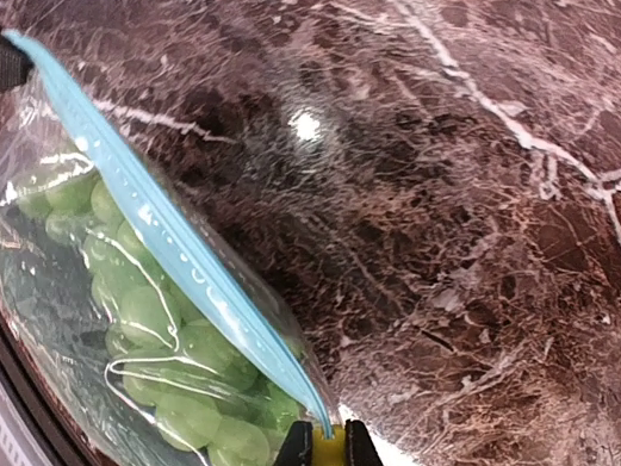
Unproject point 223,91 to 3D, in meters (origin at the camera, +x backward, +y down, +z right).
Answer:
(-0.223, -0.082, -0.051)

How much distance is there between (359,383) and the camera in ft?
0.608

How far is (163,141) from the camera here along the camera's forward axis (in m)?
0.234

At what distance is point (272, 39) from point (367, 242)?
0.419 ft

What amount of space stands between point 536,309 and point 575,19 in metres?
0.151

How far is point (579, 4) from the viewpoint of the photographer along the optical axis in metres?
0.161

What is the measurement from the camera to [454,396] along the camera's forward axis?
0.170m

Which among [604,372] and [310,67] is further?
[310,67]

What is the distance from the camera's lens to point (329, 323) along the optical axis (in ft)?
0.632

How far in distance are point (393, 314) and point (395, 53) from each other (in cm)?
13.0

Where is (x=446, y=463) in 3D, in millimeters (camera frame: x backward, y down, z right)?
(-168, 111, 65)

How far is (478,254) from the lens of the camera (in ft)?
0.566

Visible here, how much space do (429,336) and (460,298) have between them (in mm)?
22

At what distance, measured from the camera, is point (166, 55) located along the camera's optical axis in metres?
0.241

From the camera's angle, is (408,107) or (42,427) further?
(42,427)

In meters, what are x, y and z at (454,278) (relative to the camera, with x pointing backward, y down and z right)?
(-0.175, 0.020, 0.065)

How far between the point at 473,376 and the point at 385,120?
12.8cm

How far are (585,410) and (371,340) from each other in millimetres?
112

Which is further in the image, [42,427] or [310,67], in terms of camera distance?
[42,427]

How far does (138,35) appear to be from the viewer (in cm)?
25.3

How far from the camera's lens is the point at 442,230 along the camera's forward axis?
0.587 ft

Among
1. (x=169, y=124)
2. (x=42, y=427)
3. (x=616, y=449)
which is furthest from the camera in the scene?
(x=42, y=427)

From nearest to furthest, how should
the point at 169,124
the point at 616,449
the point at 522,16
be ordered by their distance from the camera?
the point at 616,449, the point at 522,16, the point at 169,124
